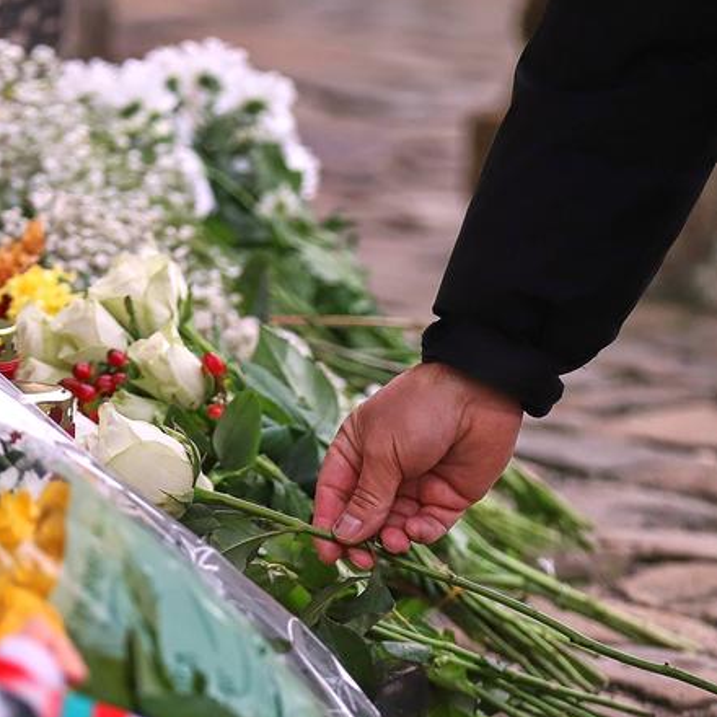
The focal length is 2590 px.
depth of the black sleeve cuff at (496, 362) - 182 centimeters.
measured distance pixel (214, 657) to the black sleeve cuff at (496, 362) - 39 centimeters.
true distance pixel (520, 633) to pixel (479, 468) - 33 centimeters.
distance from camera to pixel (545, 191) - 182 centimeters.
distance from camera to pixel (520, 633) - 217 centimeters.
